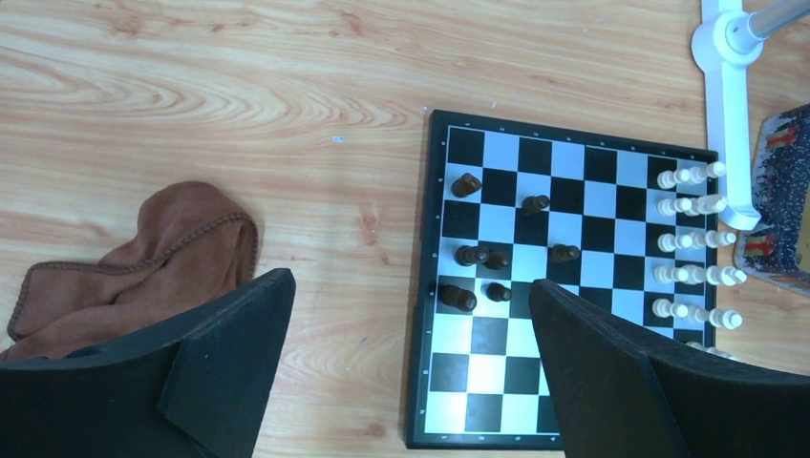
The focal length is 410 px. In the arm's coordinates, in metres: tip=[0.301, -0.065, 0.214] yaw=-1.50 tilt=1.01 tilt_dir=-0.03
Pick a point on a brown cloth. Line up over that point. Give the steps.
Brown cloth: pixel (85, 302)
Where the gripper would land: (374, 285)
Offset right in the image ≈ -0.215 m
Offset up in the image ≈ -0.017 m
Image right, in the arm's axes = (cos(yaw), sin(yaw)) = (cos(-1.50), sin(-1.50)) = (0.071, -0.997)
Image up, in the arm's axes = (-sin(yaw), cos(yaw)) = (0.997, 0.071)
Move = offset right · image right + offset up · image up = -0.215 · (0.071, -0.997) + (-0.017) · (0.997, 0.071) = (-0.032, 0.213) m
Target = tip + move = (0.301, -0.065) + (-0.032, 0.213) = (0.269, 0.148) m
Length of the move = √((-0.032)² + 0.213²) = 0.215 m
Lined up before moving (within 0.02 m)? 0.215 ≥ 0.02, so no
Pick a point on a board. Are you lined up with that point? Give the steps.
Board: pixel (479, 401)
Where the gripper would land: (374, 285)
Offset right in the image ≈ 0.089 m
Offset up in the image ≈ -0.094 m
Image right, in the arm's axes = (cos(yaw), sin(yaw)) = (cos(-1.50), sin(-1.50)) = (0.071, -0.997)
Image up, in the arm's axes = (-sin(yaw), cos(yaw)) = (0.997, 0.071)
Move = offset right · image right + offset up · image up = 0.089 · (0.071, -0.997) + (-0.094) · (0.997, 0.071) = (-0.087, -0.095) m
Target = tip + move = (0.301, -0.065) + (-0.087, -0.095) = (0.214, -0.160) m
Length of the move = √((-0.087)² + (-0.095)²) = 0.129 m
Lined up (within 0.02 m)? 0.129 ≥ 0.02, so no
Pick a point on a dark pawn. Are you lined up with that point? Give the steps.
Dark pawn: pixel (459, 298)
Where the gripper would land: (374, 285)
Offset right in the image ≈ 0.058 m
Offset up in the image ≈ -0.008 m
Image right, in the arm's axes = (cos(yaw), sin(yaw)) = (cos(-1.50), sin(-1.50)) = (0.071, -0.997)
Image up, in the arm's axes = (-sin(yaw), cos(yaw)) = (0.997, 0.071)
Move = offset right · image right + offset up · image up = 0.058 · (0.071, -0.997) + (-0.008) · (0.997, 0.071) = (-0.004, -0.058) m
Target = tip + move = (0.301, -0.065) + (-0.004, -0.058) = (0.297, -0.123) m
Length of the move = √((-0.004)² + (-0.058)²) = 0.058 m
Lined up (within 0.02 m)? 0.058 ≥ 0.02, so no
